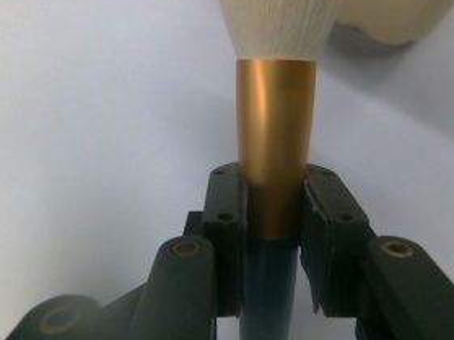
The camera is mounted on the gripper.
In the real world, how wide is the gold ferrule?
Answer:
Just about 0.016 metres.
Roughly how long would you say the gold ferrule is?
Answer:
close to 0.043 metres
